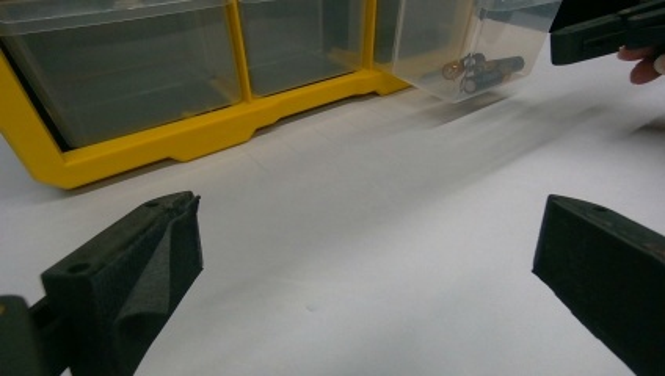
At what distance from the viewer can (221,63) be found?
230 millimetres

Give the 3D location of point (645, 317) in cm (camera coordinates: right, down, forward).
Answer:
(5.8, 2.4, 6.2)

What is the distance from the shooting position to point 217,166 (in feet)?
0.776

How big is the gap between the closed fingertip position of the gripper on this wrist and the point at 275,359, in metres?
0.070

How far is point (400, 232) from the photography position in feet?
0.616

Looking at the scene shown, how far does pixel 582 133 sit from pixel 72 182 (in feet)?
1.221

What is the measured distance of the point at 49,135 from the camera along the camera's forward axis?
18.5 cm

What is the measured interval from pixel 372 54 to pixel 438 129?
0.091 metres

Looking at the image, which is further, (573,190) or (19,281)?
(573,190)

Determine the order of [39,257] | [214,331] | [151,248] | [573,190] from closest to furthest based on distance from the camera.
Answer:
[151,248], [214,331], [39,257], [573,190]

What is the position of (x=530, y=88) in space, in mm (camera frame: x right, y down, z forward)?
(208, -105, 355)

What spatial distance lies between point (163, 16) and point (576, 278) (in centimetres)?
22.7

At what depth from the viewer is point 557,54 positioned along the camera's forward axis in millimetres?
255

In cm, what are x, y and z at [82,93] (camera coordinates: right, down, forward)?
(-14.2, -5.4, 19.1)

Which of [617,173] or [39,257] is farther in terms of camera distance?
[617,173]

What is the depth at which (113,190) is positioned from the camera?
0.214 m

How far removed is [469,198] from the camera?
0.212m

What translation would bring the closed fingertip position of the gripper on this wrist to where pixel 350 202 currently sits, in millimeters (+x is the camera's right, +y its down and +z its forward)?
(1, 1, 94)

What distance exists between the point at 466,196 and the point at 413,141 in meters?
0.071

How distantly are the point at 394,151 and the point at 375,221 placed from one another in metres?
0.080

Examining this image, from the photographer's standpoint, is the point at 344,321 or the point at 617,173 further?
the point at 617,173

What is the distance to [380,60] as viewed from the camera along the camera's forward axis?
30.5 cm

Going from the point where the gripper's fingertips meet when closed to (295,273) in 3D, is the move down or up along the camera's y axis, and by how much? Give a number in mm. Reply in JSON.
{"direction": "down", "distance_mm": 34}

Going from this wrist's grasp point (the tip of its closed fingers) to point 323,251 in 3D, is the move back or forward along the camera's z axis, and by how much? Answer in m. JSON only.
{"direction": "forward", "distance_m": 0.064}

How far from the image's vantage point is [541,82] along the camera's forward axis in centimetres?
36.7

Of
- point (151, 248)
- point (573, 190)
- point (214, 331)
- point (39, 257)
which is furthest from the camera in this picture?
point (573, 190)

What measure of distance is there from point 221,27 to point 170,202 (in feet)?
0.575
